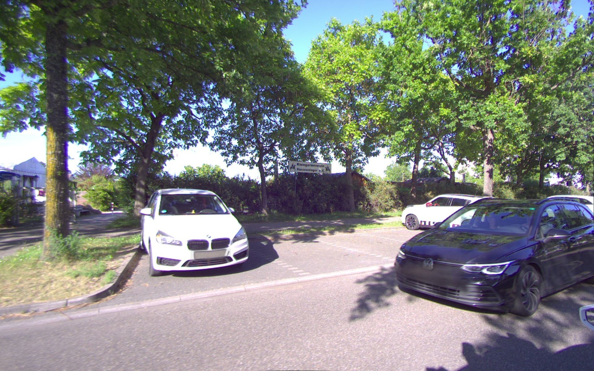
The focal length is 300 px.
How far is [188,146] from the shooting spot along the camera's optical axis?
1559 centimetres

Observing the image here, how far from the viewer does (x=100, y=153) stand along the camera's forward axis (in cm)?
1574

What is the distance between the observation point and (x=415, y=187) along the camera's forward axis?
2466 cm

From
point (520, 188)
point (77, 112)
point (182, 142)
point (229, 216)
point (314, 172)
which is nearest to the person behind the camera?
point (229, 216)

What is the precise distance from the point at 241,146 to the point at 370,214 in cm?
889

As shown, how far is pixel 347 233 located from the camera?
11064mm

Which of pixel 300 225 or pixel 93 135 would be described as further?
pixel 93 135

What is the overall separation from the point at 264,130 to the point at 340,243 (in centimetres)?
1117

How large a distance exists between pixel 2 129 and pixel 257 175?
9.79 m

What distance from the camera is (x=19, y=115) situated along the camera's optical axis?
1182 centimetres

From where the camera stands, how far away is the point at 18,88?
1094 cm

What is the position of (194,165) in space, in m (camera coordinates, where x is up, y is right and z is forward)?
(3.03, -14.96, 43.34)

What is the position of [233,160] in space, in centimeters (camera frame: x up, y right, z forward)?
(156, -401, 1853)

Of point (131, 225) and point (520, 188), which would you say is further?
point (520, 188)

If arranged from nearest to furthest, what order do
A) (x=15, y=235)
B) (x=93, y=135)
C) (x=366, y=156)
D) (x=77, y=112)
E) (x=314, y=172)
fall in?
1. (x=15, y=235)
2. (x=77, y=112)
3. (x=93, y=135)
4. (x=314, y=172)
5. (x=366, y=156)

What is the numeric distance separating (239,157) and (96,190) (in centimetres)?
1812

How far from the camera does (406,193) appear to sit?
885 inches

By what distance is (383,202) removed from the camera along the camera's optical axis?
20.5 meters

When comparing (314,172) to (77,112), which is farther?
(314,172)

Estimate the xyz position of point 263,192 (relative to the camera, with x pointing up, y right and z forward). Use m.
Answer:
(-0.24, -1.94, 16.31)

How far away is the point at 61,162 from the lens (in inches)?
227

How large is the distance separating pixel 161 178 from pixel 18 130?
5.35 metres

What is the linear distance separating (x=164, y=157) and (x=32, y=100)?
5.80 metres
